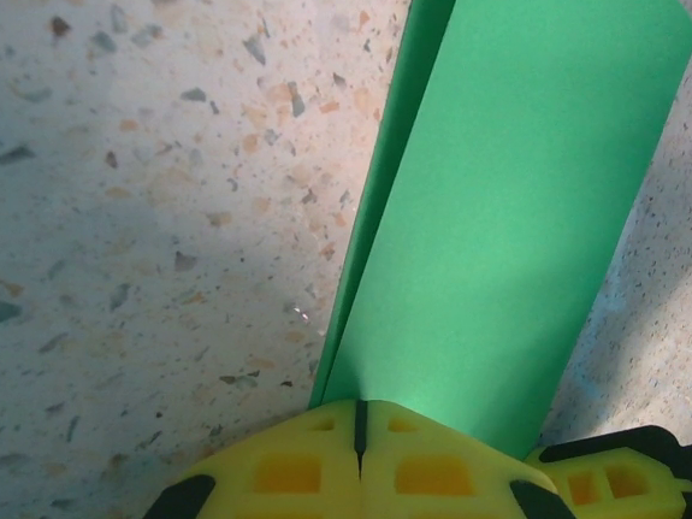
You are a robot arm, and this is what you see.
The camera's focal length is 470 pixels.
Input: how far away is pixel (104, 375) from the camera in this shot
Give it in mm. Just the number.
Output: 62
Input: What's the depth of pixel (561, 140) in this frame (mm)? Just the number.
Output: 108
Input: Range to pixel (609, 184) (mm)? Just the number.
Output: 130
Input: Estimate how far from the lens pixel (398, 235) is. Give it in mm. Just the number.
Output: 86
